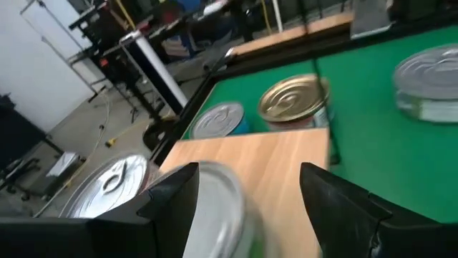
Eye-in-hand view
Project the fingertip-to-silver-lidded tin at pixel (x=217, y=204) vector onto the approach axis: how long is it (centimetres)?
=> 0.7 cm
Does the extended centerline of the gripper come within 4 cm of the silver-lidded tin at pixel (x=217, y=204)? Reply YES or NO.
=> YES
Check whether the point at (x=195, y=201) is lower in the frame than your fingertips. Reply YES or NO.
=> YES
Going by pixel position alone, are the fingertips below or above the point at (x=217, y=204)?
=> above
